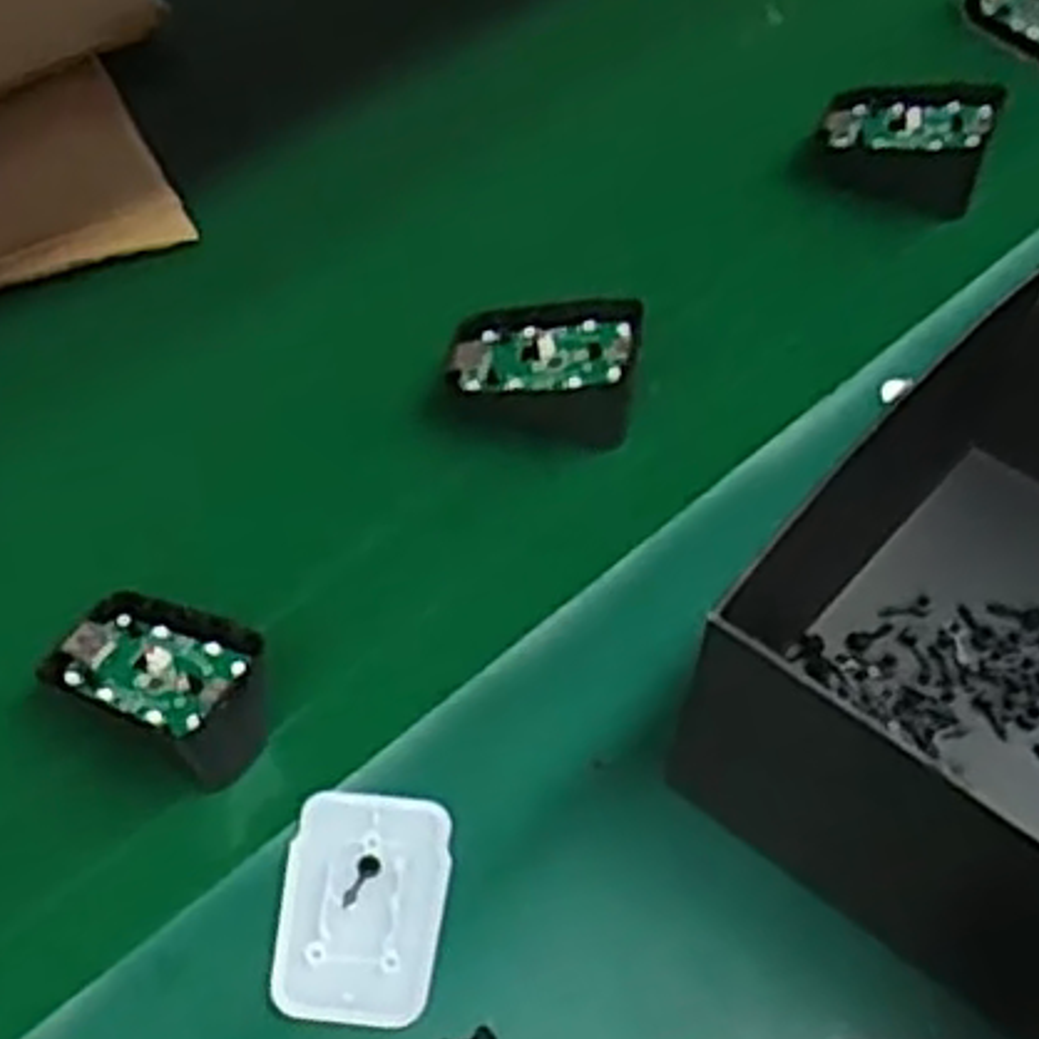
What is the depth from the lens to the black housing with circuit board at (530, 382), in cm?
51.6
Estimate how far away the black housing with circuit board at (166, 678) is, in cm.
44.0
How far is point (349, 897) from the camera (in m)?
0.408
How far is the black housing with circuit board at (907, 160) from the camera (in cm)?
59.3
